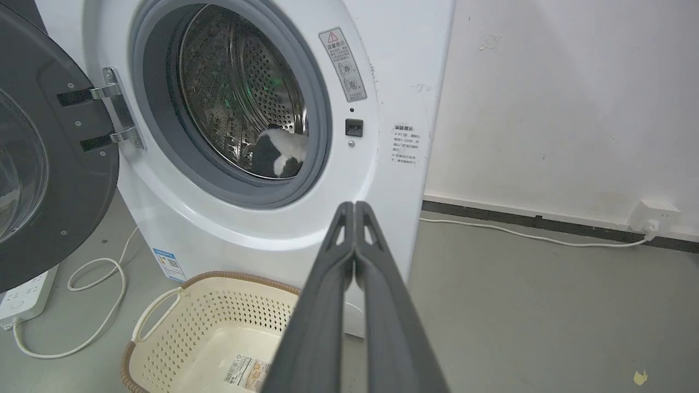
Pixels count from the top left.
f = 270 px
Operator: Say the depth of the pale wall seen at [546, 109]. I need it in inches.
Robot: It's roughly 27.9in from the lens.
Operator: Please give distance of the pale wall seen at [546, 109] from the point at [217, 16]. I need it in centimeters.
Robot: I get 80.0cm.
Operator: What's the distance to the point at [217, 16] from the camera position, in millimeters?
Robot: The point at [217, 16] sits about 397mm away.
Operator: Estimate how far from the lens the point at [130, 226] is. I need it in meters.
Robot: Looks like 0.922m.
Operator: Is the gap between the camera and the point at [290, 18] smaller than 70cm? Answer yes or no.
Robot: Yes.
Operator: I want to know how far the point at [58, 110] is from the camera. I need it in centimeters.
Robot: 37.6cm from the camera.
